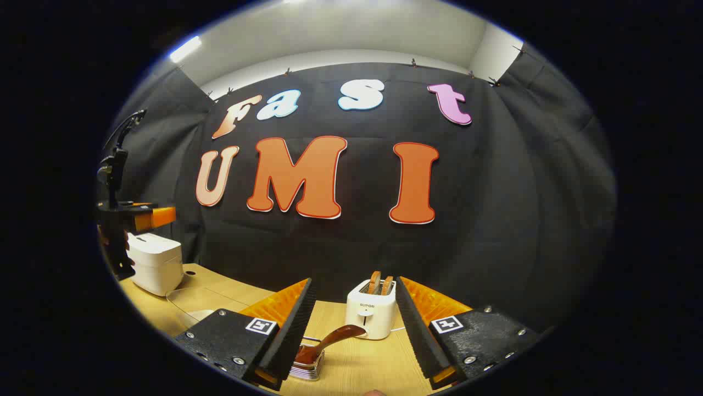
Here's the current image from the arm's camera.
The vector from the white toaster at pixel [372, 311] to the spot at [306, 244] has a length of 13.8 inches.
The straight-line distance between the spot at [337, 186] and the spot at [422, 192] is 11.7 inches.
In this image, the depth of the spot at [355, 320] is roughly 13.8 inches.
